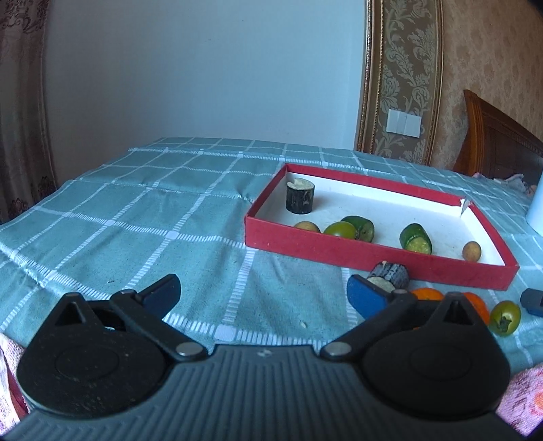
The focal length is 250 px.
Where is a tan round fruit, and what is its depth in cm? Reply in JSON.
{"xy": [308, 225], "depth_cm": 23.5}
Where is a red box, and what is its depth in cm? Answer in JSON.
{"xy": [440, 210], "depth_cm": 33.7}
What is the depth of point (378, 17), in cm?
62.3
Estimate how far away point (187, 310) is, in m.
0.170
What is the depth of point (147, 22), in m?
0.634
